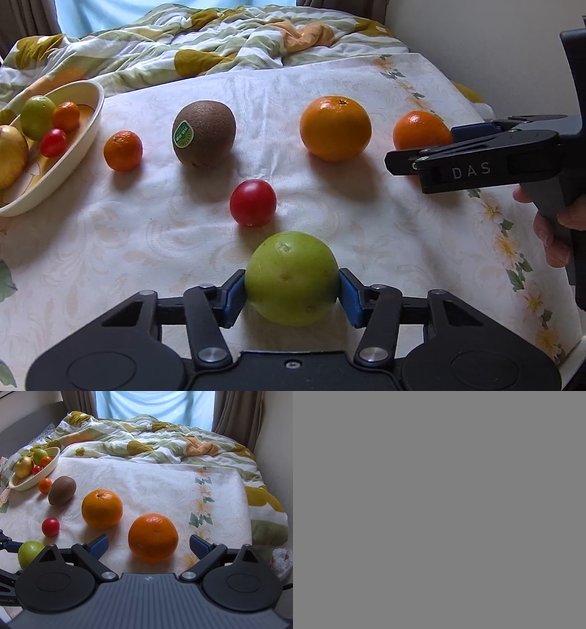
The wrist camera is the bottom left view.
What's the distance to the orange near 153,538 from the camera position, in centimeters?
12.7 cm
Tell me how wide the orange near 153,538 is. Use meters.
0.052 m
